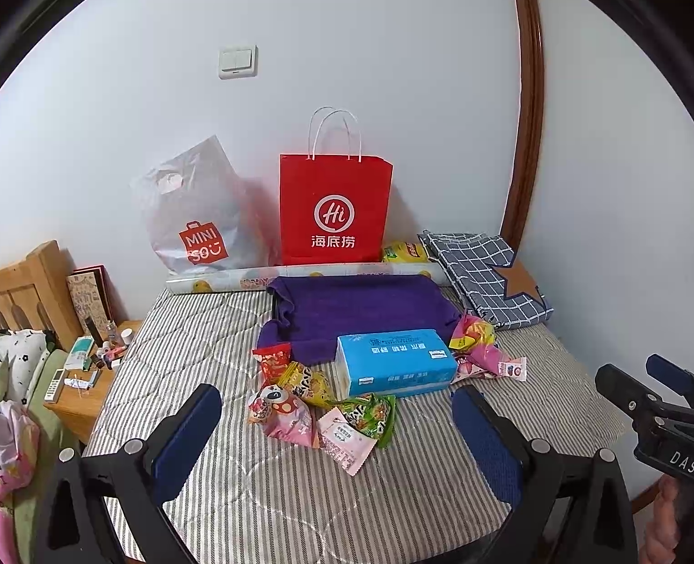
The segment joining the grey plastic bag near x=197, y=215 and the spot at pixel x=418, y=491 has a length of 577 millimetres.
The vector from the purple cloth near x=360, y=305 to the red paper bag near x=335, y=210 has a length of 208 millimetres.
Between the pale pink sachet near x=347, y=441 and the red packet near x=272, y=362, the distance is 149 millimetres.
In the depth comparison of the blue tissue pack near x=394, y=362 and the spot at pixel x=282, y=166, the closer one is the blue tissue pack near x=394, y=362.
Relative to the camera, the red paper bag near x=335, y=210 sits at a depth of 579 millimetres.
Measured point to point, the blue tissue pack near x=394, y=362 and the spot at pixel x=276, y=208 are 488 millimetres apart.
